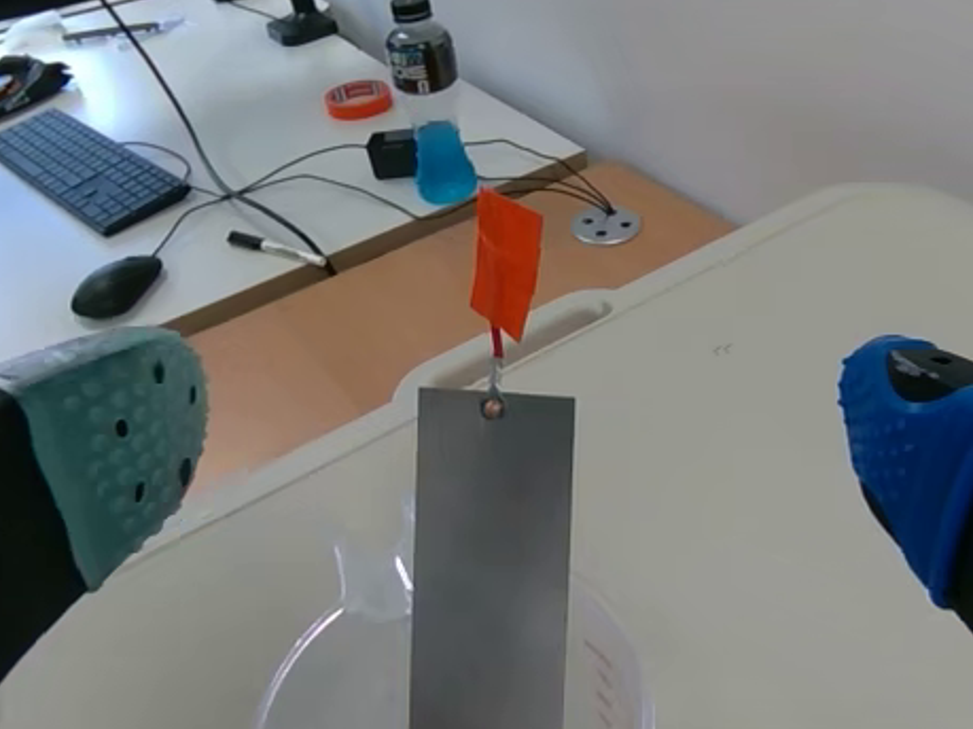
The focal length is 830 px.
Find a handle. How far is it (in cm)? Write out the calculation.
Position in the image: (503, 261)
Endpoints: (501, 330), (510, 199)
Size in pixels = √((510 − 501)² + (330 − 199)²) = 131 px
Physical size ≈ 3.2 cm
Depth = focal length × physical size / size in pixels = 830 × 3.2 / 131 = 20.3 cm
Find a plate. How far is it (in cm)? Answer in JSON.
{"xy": [492, 626], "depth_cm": 21.4}
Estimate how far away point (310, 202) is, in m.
0.98
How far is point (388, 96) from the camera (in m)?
1.17
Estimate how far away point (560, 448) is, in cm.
20.9
